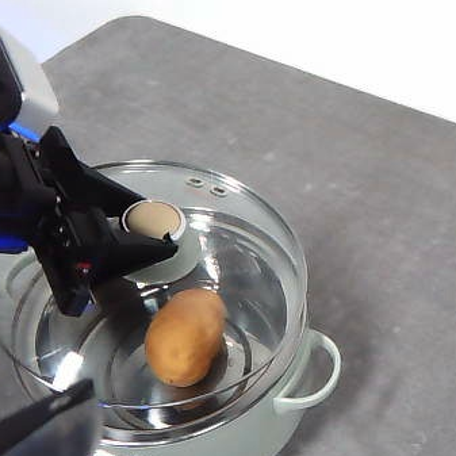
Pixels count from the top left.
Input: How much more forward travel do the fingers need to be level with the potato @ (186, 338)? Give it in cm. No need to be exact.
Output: The potato @ (186, 338) is 35 centimeters ahead.
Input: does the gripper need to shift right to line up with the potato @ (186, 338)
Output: no
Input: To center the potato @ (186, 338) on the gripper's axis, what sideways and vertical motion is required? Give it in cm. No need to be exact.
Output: Move the gripper 11 centimeters left and 17 centimeters down.
